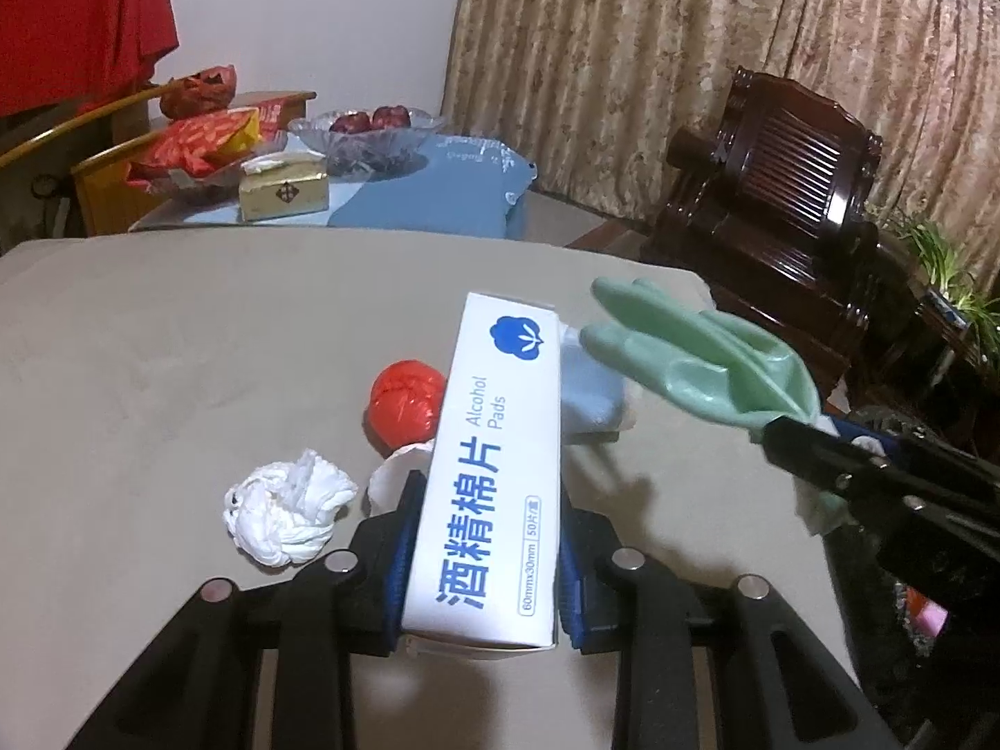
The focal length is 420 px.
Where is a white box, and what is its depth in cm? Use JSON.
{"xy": [488, 535], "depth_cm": 8.6}
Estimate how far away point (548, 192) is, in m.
2.127
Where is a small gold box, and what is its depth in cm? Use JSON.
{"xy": [276, 182], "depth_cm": 44.3}
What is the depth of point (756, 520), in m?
0.234
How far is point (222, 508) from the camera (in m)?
0.200
